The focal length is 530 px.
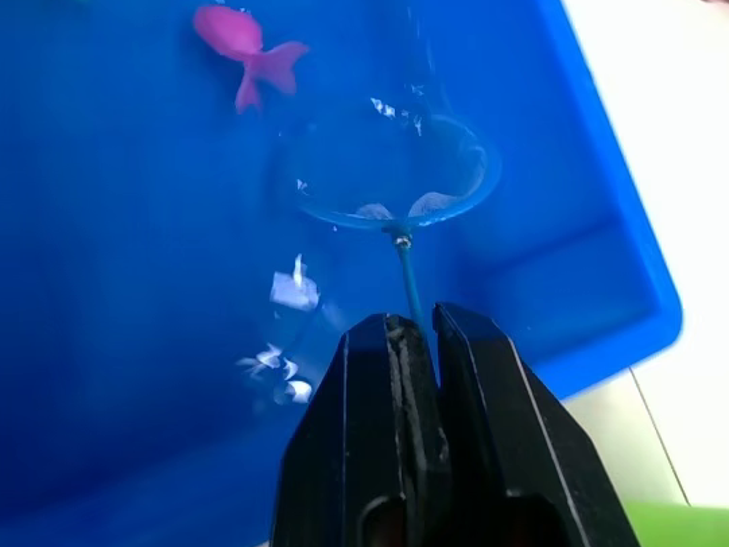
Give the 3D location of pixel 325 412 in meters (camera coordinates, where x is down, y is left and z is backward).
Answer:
(0.017, 0.005, -0.065)

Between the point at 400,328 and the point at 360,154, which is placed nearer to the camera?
the point at 400,328

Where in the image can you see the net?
(390, 173)

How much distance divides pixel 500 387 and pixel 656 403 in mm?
243

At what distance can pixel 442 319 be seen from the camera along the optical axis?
3.34 inches

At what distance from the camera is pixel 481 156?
18.9 centimetres

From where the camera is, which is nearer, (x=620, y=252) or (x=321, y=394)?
(x=321, y=394)

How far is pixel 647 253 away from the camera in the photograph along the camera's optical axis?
15.2cm

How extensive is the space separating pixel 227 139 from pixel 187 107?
17 millimetres

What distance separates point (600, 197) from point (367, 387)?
0.412 feet

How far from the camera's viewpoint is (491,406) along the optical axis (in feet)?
0.21

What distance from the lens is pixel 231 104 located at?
18.6cm

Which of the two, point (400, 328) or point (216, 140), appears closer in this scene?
point (400, 328)

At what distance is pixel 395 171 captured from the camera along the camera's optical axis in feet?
0.61

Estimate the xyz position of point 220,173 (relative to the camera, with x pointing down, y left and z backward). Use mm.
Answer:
(-34, 48, -180)

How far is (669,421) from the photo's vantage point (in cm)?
26.5

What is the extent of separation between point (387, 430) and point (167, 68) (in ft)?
0.54

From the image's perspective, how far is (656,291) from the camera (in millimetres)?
149
